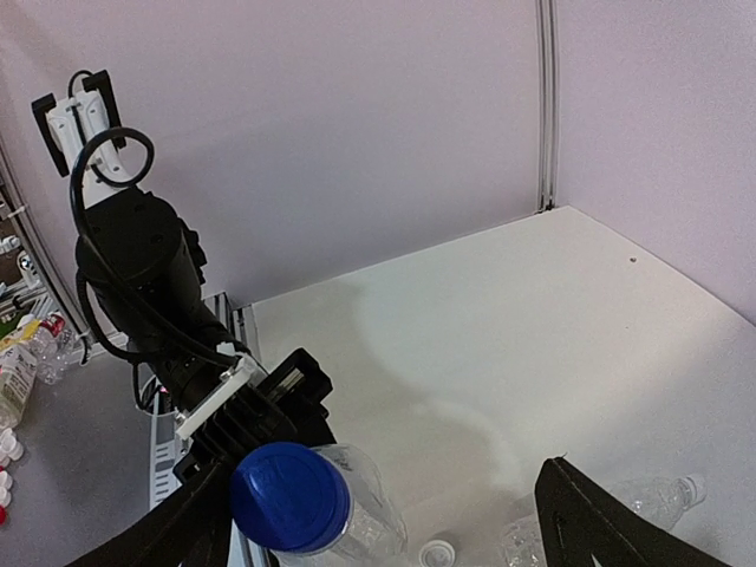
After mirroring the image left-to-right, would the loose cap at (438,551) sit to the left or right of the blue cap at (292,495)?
left

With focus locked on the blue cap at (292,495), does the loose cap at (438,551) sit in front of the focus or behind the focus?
behind the focus

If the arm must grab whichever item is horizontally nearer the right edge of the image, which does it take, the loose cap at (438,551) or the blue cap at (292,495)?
the loose cap

